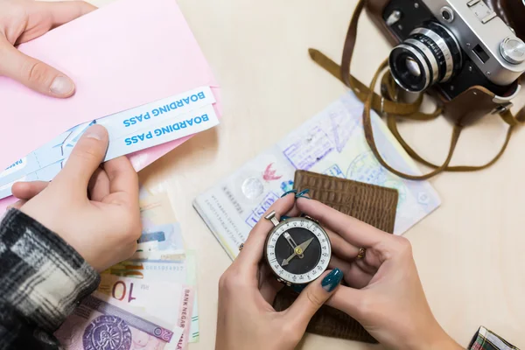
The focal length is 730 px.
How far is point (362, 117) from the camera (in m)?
0.57
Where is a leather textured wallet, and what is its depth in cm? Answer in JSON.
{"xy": [360, 209], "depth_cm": 54.0}
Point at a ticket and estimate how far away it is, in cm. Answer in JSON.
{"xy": [156, 112], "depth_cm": 51.5}
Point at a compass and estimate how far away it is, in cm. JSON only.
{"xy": [297, 249], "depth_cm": 46.5}
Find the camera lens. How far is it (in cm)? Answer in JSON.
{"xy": [425, 58], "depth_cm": 52.6}
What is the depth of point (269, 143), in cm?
55.3
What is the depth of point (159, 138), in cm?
51.2
